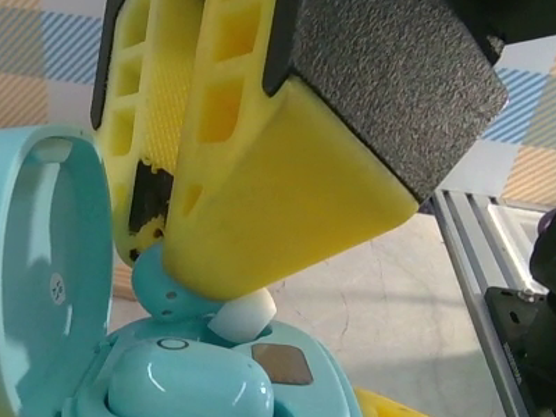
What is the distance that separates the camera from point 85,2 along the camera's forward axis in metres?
0.654

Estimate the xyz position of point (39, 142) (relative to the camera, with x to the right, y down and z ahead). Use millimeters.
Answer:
(-29, -8, 64)

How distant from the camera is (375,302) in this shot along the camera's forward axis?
515 millimetres

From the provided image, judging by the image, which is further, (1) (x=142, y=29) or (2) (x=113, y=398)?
(1) (x=142, y=29)

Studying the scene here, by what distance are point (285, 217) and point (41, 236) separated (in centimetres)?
3.7

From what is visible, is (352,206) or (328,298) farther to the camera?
(328,298)

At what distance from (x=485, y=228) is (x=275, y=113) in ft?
2.105

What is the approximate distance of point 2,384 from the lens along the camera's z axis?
5.2 centimetres

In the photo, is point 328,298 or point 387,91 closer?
point 387,91

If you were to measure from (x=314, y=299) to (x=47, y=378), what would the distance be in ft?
1.452

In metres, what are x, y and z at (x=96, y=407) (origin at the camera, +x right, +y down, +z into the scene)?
(-0.022, 0.024, 0.063)

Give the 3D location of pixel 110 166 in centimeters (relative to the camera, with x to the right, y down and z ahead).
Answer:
(-3.5, -0.9, 11.2)

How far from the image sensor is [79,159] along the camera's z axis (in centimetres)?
8.4

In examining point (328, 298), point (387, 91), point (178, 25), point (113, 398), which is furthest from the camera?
point (328, 298)

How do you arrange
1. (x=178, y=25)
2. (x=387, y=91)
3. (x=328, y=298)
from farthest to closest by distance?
(x=328, y=298) → (x=178, y=25) → (x=387, y=91)

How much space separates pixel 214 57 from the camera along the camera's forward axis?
8.8cm

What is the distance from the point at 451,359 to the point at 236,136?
0.434 m

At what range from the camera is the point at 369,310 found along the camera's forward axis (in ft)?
1.650

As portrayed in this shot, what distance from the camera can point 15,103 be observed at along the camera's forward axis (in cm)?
72.2

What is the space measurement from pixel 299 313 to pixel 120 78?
15.40 inches

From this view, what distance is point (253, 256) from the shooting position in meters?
0.090

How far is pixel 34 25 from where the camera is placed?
670 mm

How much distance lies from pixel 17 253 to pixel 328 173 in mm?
46
